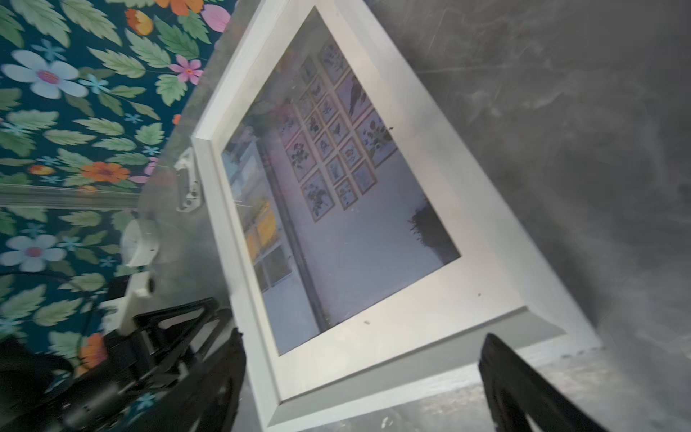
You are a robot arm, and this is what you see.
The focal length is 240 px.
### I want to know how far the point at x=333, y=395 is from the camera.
0.233 m

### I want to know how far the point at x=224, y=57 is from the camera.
0.404 m

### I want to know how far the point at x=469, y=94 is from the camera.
0.182 m

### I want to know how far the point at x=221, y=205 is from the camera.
0.385 m

